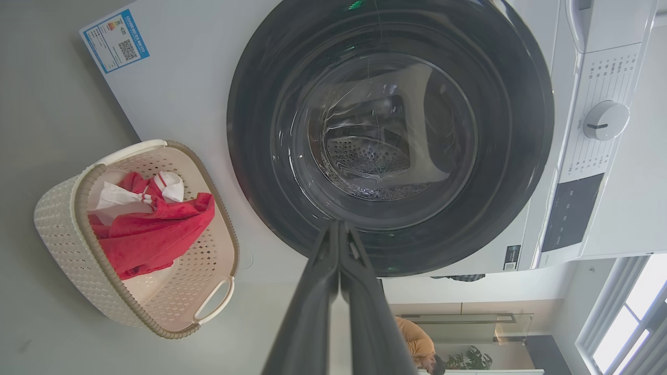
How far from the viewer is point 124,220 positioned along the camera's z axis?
11.78 inches

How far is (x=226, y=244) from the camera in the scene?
404mm

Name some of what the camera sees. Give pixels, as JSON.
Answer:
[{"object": "person", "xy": [417, 343]}]
